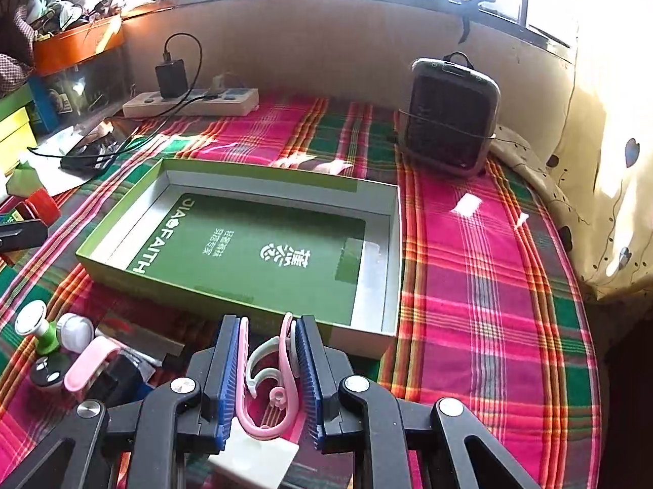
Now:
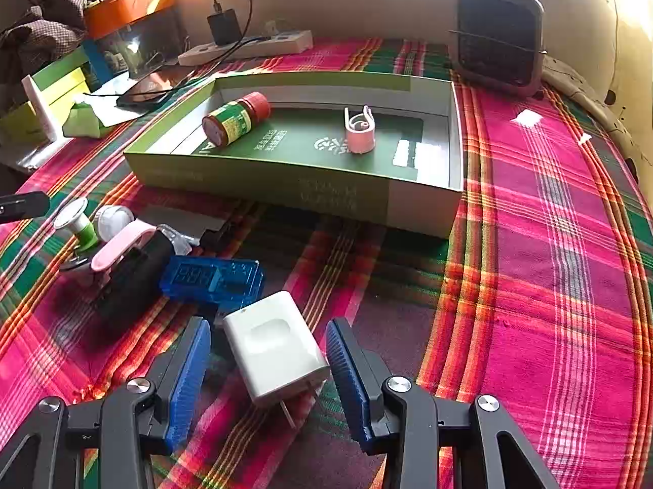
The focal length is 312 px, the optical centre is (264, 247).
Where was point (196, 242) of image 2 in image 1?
[158, 363]
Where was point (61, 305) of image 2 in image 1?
[35, 409]
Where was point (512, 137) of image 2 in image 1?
[450, 233]
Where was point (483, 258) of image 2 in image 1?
[409, 375]
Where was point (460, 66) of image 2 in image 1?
[406, 147]
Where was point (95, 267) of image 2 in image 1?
[69, 387]
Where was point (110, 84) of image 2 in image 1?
[54, 139]
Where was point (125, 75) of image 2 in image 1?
[69, 124]
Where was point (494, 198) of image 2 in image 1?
[425, 311]
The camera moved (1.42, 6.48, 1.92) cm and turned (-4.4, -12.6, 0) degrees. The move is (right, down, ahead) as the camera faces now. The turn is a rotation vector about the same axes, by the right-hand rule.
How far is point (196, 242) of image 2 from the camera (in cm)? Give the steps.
Same point in image 1: (158, 363)
Lens distortion: too large to triangulate
Depth ≈ 18.1 cm
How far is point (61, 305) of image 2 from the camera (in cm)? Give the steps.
Same point in image 1: (35, 409)
Lens distortion: too large to triangulate
Depth ≈ 18.6 cm
